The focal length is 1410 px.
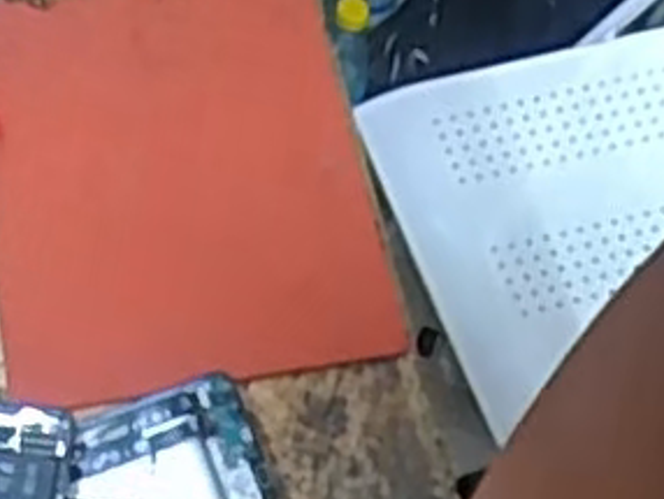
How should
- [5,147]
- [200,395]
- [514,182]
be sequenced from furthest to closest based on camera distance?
[514,182] → [5,147] → [200,395]

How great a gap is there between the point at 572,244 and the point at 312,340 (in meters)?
0.417

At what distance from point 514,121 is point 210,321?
1.568 feet

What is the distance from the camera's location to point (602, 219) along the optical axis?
1.109 metres

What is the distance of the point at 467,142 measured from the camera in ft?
3.695

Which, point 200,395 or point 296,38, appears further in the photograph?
point 296,38

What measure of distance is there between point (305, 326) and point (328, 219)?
0.061m

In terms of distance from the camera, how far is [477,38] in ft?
4.514

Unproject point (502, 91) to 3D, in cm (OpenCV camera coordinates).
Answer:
(13.4, -12.5, 113.5)

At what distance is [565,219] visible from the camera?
110.6cm

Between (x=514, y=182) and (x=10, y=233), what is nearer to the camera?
(x=10, y=233)

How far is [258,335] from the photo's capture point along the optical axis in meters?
0.727

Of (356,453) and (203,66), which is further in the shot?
(203,66)

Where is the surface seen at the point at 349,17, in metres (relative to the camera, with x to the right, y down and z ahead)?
(0.016, -0.216, 1.320)

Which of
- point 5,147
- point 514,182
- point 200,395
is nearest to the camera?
point 200,395

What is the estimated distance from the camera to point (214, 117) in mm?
765

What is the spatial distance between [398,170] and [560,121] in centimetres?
14.1

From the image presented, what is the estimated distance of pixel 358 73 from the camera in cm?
139.5

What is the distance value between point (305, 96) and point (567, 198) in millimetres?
398

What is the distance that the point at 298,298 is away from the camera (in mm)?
735

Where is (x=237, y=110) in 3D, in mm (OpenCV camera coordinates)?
(-51, -76, 766)

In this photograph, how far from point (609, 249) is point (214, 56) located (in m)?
0.433

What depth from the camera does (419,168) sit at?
3.644 feet
